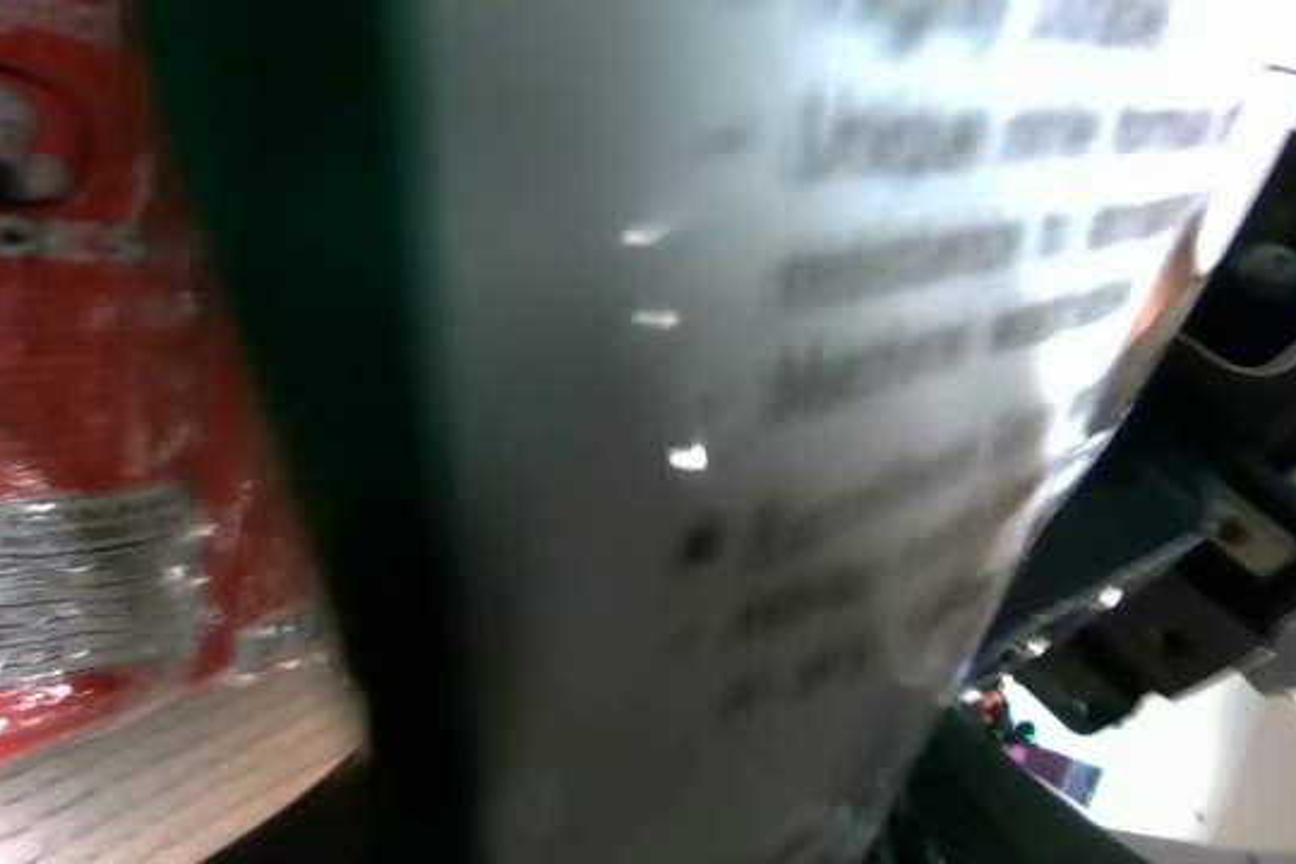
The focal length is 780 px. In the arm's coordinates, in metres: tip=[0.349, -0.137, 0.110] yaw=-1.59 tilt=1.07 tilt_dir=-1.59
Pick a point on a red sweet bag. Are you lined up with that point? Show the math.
Red sweet bag: pixel (106, 586)
Going straight down, the gripper lands at: (221, 517)
Error right in the image ≈ -0.020 m
Error up in the image ≈ -0.002 m
Image right, in the arm's axes = (cos(yaw), sin(yaw)) = (cos(-1.59), sin(-1.59)) = (-0.019, -1.000)
Image up, in the arm's axes = (-sin(yaw), cos(yaw)) = (1.000, -0.019)
Move = error right × image right + error up × image up = -0.020 × (-0.019, -1.000) + (-0.002) × (1.000, -0.019) = (-0.002, 0.020) m
Target = tip + move = (0.349, -0.137) + (-0.002, 0.020) = (0.347, -0.117) m
Distance to move = √((-0.002)² + 0.020²) = 0.02010 m
Lined up (within 0.02 m)? 0.02010 ≥ 0.02, so no
